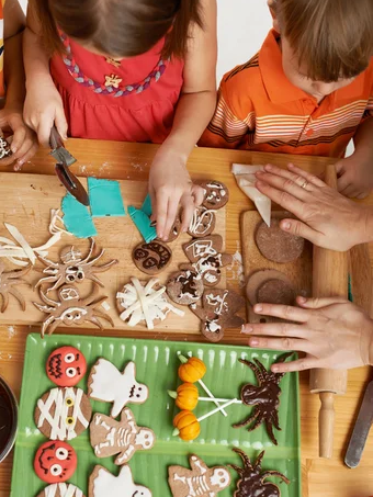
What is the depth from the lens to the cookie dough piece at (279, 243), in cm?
93.2
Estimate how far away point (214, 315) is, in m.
0.886
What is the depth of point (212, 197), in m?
0.949
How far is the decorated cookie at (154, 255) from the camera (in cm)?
90.6
